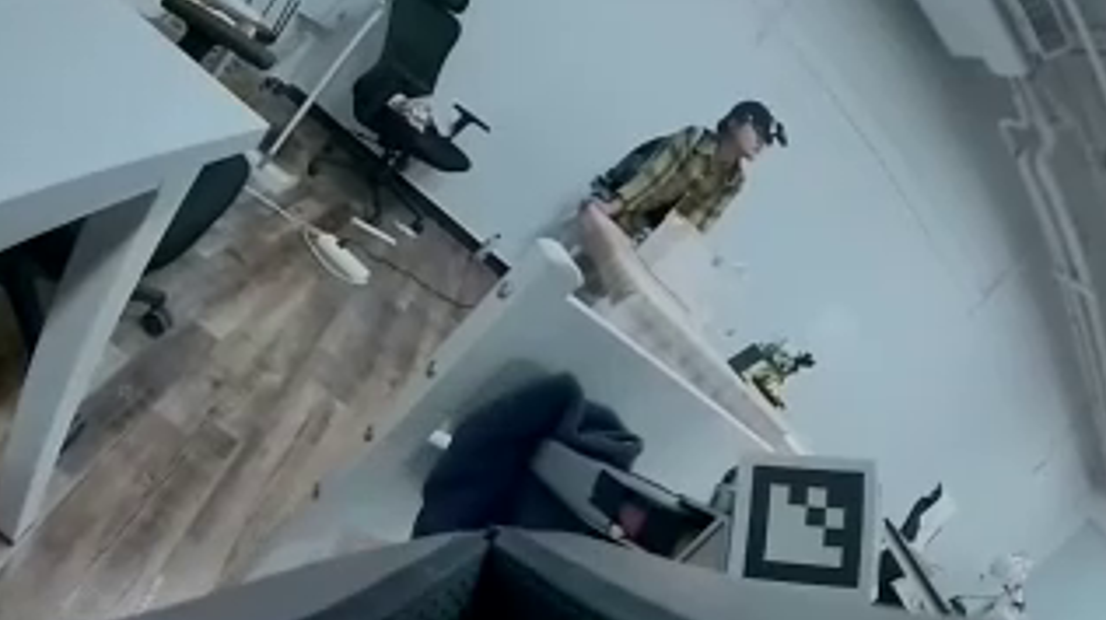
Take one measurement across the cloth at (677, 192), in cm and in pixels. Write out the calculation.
Physical size ≈ 42.5 cm
Opposite edges: (641, 148), (705, 226)
Apparent size = √((705 - 641)² + (226 - 148)²) = 101 px
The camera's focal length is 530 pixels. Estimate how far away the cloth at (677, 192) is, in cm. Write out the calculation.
Depth = focal length · physical size / apparent size = 530 · 42.5 / 101 = 223.0 cm
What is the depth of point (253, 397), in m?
1.160
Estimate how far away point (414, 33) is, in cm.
233.8
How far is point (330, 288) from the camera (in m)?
1.719
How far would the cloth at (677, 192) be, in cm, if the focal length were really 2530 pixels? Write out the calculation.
Depth = focal length · physical size / apparent size = 2530 · 42.5 / 101 = 1064.6 cm
